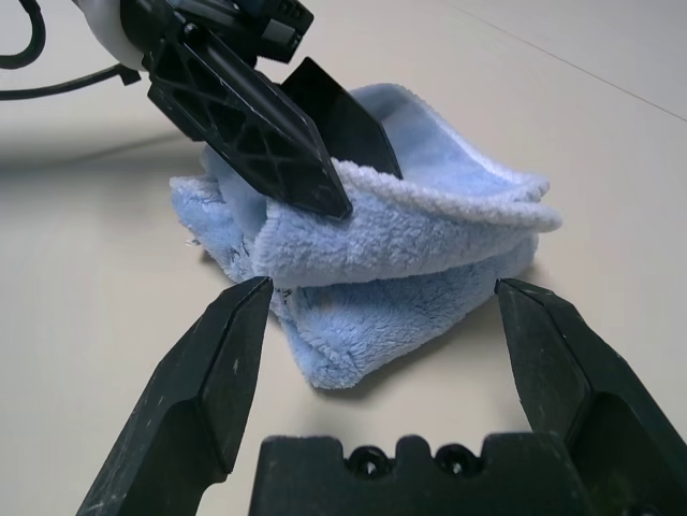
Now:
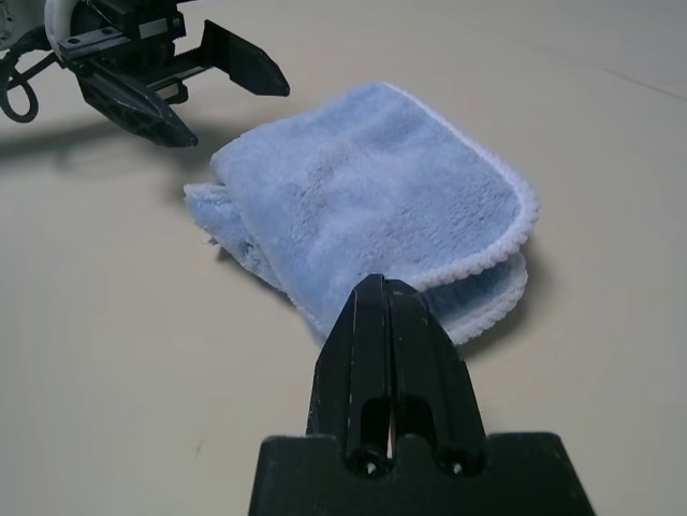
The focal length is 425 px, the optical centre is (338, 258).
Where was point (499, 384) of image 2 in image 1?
[485, 418]
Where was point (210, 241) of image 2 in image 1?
[194, 241]
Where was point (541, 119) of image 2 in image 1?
[542, 138]
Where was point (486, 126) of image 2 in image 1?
[487, 139]
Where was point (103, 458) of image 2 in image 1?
[60, 474]
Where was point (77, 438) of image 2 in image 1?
[32, 449]
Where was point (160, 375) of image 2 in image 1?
[130, 384]
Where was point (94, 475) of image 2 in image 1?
[48, 494]
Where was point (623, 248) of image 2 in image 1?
[615, 281]
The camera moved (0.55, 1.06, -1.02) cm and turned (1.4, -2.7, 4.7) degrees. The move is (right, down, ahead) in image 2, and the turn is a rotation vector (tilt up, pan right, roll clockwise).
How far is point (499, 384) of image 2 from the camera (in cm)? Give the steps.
Same point in image 1: (485, 418)
Lens distortion: small
With the camera's turn undone = (485, 418) rotated by (-1.4, 2.7, -4.7) degrees = (523, 419)
Shift in y = 419 − 384 = 35 px
Pixels from centre = 419 − 258 = 161 px
Depth = (focal length × move down − pixels from centre × move ahead) / shift = (425 × 1.06 − 161 × (-1.02)) / 35 = (450.5 − (-164.22)) / 35 = 614.72 / 35 = 17.6 cm
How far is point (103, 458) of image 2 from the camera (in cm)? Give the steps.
Same point in image 1: (60, 474)
Lens distortion: small
With the camera's turn undone = (60, 474) rotated by (-1.4, 2.7, -4.7) degrees = (103, 502)
Shift in y = 502 − 458 = 44 px
Pixels from centre = 502 − 258 = 244 px
Depth = (focal length × move down − pixels from centre × move ahead) / shift = (425 × 1.06 − 244 × (-1.02)) / 44 = (450.5 − (-248.88)) / 44 = 699.38 / 44 = 15.9 cm
